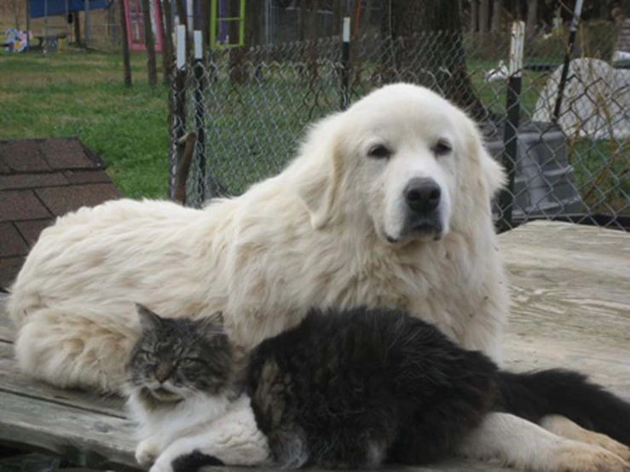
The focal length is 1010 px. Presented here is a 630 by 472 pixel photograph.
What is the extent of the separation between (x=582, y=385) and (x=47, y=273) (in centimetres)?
192

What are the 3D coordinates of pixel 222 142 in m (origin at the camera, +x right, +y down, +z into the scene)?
(-0.78, -0.79, 8.61)

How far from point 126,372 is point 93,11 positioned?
37.4 metres

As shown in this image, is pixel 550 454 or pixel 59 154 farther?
pixel 59 154

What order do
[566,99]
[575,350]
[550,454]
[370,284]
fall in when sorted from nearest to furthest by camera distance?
[550,454]
[370,284]
[575,350]
[566,99]

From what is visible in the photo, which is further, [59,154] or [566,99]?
[566,99]

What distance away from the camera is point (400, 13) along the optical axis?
409 inches

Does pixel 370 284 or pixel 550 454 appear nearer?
pixel 550 454

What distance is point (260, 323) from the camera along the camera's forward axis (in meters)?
3.22

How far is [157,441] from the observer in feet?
9.04

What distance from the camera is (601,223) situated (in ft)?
23.8

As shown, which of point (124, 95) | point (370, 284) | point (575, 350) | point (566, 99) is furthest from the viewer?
point (124, 95)

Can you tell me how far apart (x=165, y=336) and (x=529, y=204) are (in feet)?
16.3

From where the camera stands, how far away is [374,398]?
8.52ft

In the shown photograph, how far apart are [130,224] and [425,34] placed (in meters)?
6.78

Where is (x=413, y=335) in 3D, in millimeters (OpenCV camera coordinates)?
(267, 268, 2738)

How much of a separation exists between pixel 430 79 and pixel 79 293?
5595 mm

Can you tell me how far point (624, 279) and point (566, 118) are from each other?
3.89 metres

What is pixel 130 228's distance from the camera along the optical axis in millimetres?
3684

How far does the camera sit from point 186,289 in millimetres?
3385

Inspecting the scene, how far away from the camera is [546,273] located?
495 centimetres

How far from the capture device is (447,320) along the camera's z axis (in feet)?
10.4

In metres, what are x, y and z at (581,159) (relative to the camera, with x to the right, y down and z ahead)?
(1.94, -0.55, 7.37)
